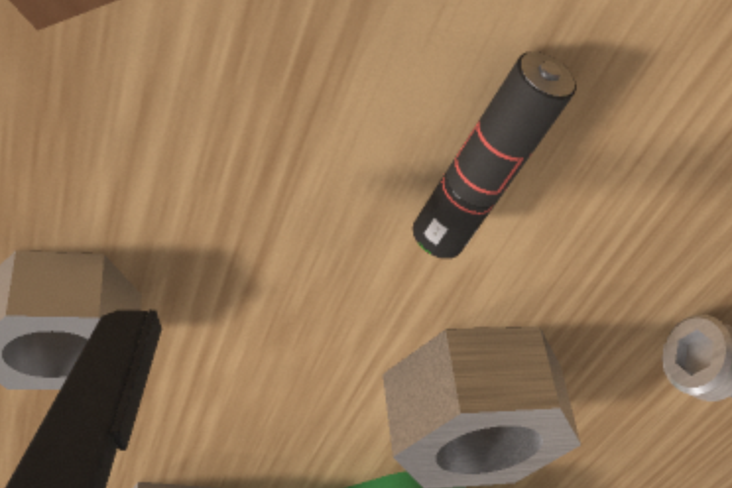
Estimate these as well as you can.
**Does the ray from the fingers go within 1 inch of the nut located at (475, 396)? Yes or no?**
No.

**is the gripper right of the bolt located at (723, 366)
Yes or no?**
No.

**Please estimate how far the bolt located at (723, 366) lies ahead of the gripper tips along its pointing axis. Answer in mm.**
38 millimeters along the approach axis.

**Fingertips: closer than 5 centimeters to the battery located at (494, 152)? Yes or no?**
Yes.

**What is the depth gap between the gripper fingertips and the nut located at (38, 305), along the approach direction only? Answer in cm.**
Approx. 1.3 centimeters.

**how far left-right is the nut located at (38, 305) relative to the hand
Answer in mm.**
It's 73 millimeters to the left.

